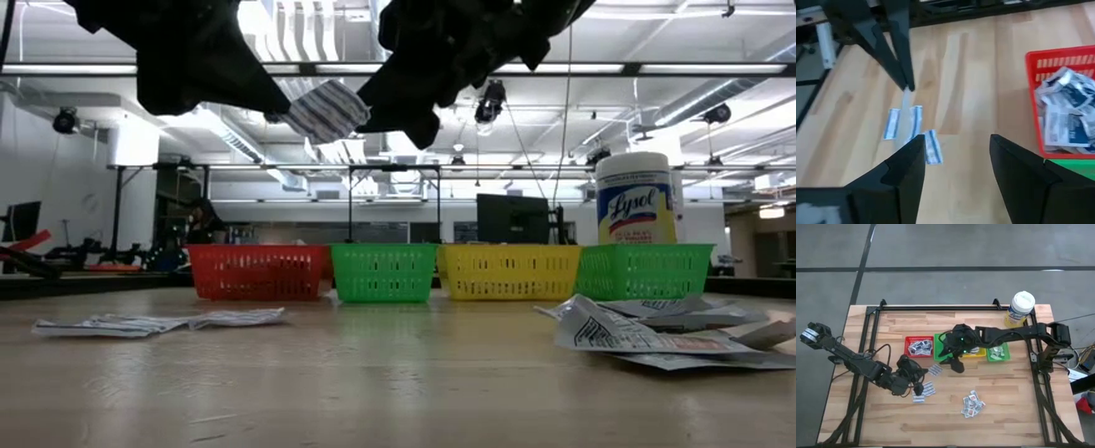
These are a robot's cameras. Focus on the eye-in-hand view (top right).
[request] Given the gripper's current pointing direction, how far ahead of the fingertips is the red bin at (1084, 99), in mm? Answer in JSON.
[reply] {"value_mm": 122}
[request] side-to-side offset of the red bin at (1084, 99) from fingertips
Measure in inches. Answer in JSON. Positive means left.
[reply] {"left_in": -5.9}
